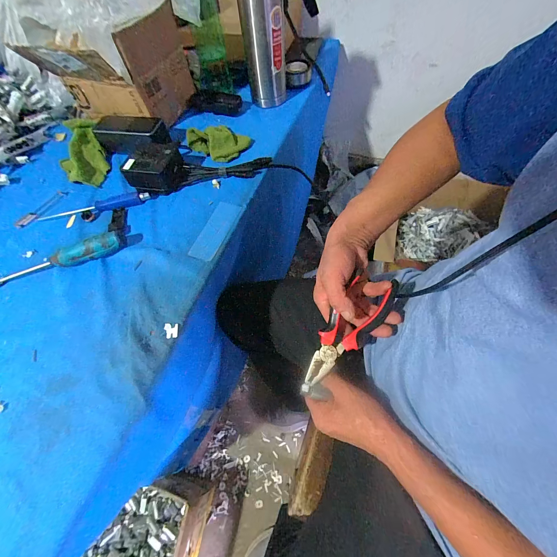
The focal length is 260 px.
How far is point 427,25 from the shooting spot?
24.79 inches

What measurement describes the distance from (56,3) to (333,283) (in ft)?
2.664

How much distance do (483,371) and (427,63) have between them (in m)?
0.820

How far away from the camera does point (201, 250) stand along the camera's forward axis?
396mm

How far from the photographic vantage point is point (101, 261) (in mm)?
392

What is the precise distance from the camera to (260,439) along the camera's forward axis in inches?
32.11

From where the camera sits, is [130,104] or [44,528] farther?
[130,104]

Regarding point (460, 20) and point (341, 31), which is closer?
point (460, 20)

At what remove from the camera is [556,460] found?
0.610ft

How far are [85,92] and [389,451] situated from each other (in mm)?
769

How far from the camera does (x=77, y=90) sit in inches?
20.30

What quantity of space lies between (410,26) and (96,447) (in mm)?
1004

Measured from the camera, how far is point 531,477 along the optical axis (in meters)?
0.197

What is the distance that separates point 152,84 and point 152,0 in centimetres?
11.9

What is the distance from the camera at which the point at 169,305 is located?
357mm

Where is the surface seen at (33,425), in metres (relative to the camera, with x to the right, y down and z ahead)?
(-0.276, 0.166, 0.297)

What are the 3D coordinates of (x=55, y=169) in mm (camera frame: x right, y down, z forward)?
(-436, -214, 516)

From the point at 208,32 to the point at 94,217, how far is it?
1.401 ft

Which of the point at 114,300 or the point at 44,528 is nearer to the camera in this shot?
the point at 44,528

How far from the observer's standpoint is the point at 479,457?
0.229 meters

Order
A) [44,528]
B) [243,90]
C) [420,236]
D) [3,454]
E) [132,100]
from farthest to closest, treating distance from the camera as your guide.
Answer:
[420,236]
[243,90]
[132,100]
[3,454]
[44,528]

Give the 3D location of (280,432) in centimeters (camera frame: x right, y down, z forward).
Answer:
(0.7, 47.4, 81.3)

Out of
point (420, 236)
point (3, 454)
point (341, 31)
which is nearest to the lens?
point (3, 454)
